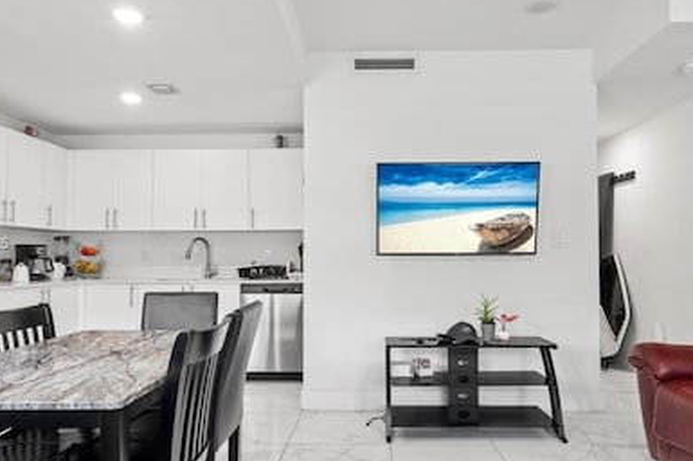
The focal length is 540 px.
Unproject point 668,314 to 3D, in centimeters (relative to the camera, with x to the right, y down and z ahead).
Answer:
(275, 72, 457)

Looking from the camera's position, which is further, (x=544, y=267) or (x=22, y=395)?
(x=544, y=267)

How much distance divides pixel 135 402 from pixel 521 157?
131 inches

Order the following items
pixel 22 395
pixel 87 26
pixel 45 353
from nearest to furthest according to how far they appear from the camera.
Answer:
pixel 22 395
pixel 45 353
pixel 87 26

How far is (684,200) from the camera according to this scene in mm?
4346

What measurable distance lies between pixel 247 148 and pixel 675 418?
446 cm

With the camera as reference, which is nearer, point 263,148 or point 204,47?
point 204,47

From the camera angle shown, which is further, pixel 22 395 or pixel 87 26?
pixel 87 26

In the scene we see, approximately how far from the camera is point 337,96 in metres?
4.06

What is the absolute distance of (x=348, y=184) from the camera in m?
4.03

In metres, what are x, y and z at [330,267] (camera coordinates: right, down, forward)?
(-0.12, 0.28, 4.00)

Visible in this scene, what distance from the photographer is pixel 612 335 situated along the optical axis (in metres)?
5.30

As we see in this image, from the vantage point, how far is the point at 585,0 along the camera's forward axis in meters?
3.28

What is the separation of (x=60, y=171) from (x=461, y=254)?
3.88 m

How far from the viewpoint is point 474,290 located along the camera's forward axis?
3.94 meters

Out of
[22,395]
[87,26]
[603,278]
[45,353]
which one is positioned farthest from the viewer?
[603,278]

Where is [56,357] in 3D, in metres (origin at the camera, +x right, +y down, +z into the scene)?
(-0.97, 0.43, 1.82)

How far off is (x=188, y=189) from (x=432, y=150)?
2569 mm

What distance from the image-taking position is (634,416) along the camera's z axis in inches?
146

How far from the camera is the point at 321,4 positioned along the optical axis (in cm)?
333

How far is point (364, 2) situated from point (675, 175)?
9.88ft

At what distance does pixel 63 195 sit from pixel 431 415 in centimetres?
407

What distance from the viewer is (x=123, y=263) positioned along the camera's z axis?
5.69 meters
